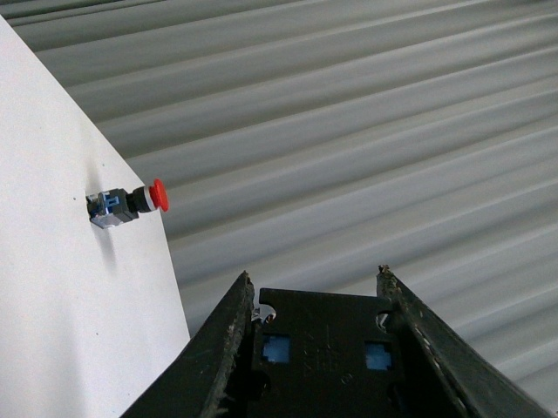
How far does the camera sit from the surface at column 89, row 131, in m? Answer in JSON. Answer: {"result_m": 0.450}
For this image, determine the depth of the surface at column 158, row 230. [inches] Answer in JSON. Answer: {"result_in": 32.1}
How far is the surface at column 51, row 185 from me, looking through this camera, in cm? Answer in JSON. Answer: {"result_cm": 29.7}
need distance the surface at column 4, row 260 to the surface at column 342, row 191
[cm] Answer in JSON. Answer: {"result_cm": 81.2}
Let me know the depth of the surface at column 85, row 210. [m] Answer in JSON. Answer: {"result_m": 0.354}
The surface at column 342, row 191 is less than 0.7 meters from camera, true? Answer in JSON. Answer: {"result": false}
